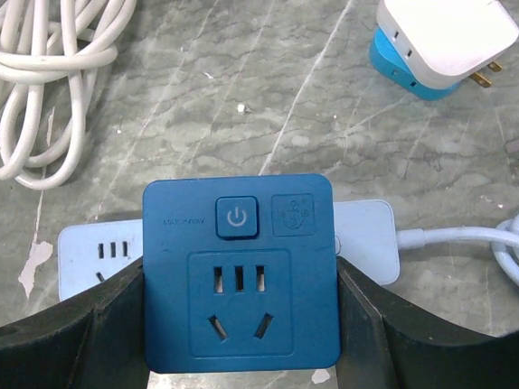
Measured against the white adapter located at (449, 36), does the blue cube-shaped plastic socket adapter located at (239, 261) sit left or right in the frame? Left
Is the blue cube-shaped plastic socket adapter located at (239, 261) too wide to go between the gripper's fingers at their full opening of 4 inches? Yes or no? No
quick one: in the image, would the blue cube-shaped plastic socket adapter located at (239, 261) go down or up to get to the white adapter located at (449, 36)? Up
The white adapter located at (449, 36) is fixed. To meet it, should the blue cube-shaped plastic socket adapter located at (239, 261) go farther from the camera or closer to the camera? Reply with one of those two words. Farther
